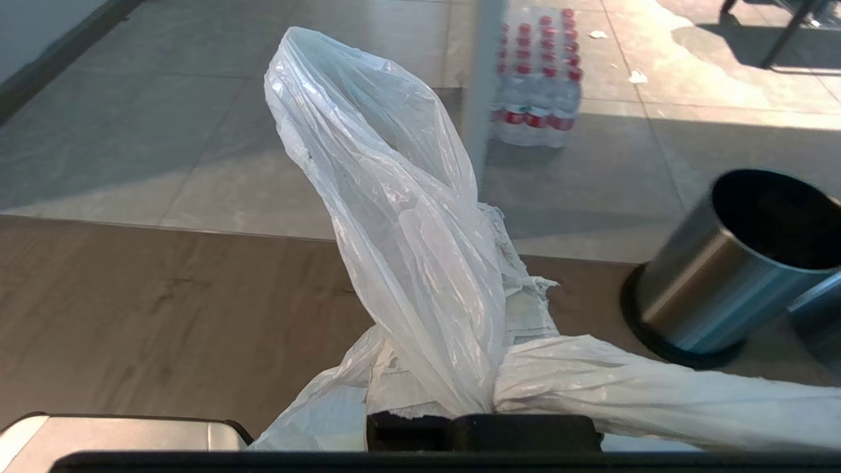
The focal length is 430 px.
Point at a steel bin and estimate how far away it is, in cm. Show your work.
Position in the image: (730, 263)
Edges: (690, 213), (775, 315)
Apparent span = sqrt((775 - 690)^2 + (315 - 213)^2) = 133 px
Real span: about 21.1 cm
Depth = focal length * real span / apparent span = 430 * 21.1 / 133 = 68.2 cm
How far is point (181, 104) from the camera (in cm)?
124.5
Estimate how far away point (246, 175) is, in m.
1.06
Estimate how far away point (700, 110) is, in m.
1.28
